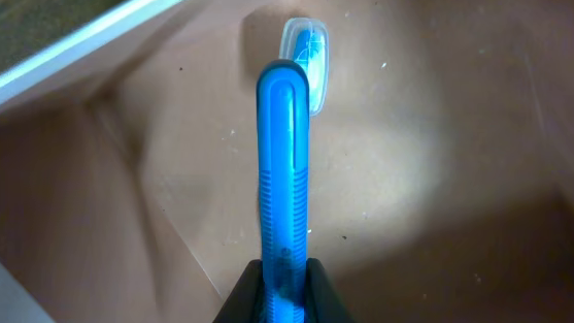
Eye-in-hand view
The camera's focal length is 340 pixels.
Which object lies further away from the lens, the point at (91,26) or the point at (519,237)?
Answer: The point at (519,237)
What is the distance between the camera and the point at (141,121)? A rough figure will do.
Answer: 16 centimeters
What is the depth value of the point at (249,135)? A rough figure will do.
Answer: 16 centimeters
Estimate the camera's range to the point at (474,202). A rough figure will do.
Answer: 17 centimeters
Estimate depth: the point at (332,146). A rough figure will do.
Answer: 16 centimeters
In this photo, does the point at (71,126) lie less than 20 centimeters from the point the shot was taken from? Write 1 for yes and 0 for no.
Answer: 1
